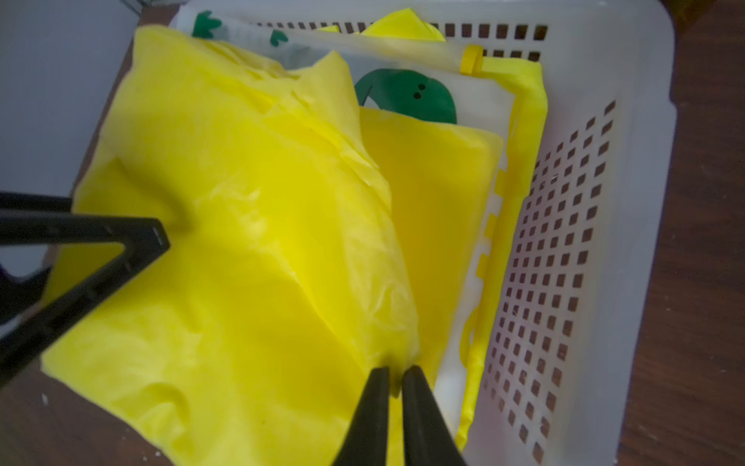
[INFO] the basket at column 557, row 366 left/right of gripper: Right.
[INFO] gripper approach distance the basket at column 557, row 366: 0.9in.
